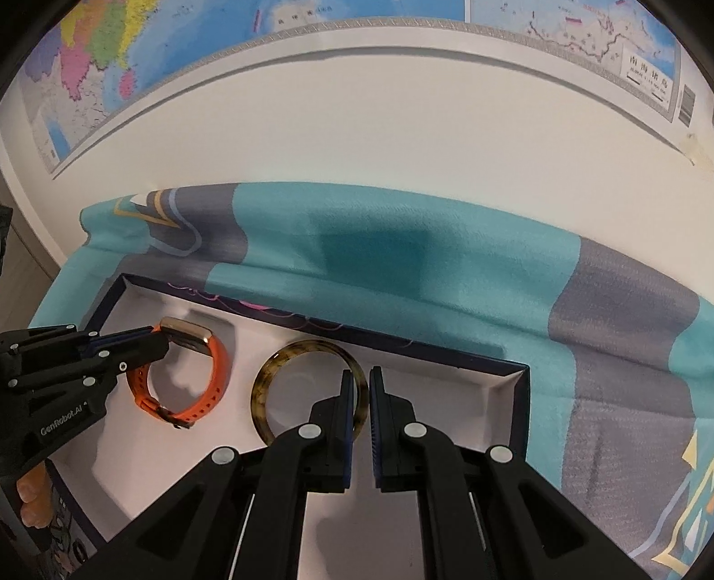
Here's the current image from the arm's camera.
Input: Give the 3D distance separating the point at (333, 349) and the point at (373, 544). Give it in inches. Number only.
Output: 4.0
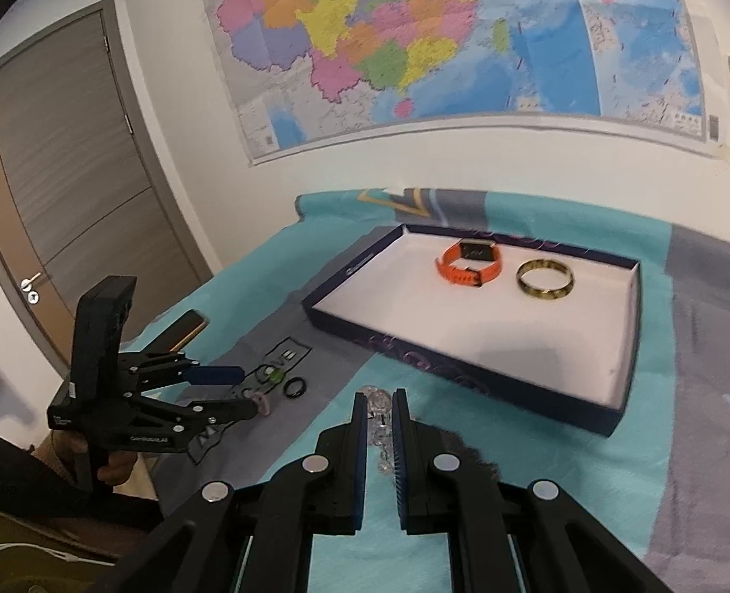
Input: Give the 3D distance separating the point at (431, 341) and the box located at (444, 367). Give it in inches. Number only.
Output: 2.0
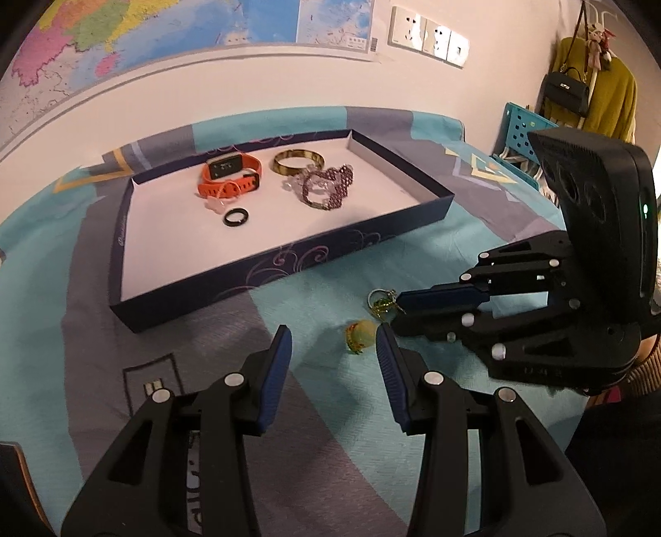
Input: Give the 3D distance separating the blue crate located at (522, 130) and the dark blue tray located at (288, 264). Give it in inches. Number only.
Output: 36.4
